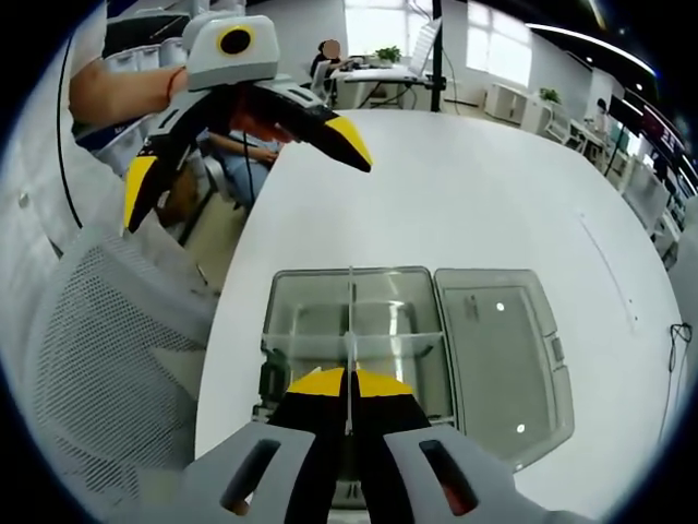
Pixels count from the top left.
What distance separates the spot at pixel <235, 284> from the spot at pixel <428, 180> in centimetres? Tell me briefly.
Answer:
Estimated: 29.2 cm.
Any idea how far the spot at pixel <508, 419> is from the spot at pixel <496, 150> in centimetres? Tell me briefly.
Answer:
Roughly 52.9 cm.
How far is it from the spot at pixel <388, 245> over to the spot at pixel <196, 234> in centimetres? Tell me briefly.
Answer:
Roughly 163.8 cm.
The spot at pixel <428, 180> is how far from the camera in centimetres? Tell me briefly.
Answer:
Roughly 31.2 cm.
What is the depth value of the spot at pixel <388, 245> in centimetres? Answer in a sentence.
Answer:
I'd estimate 23.8 cm.
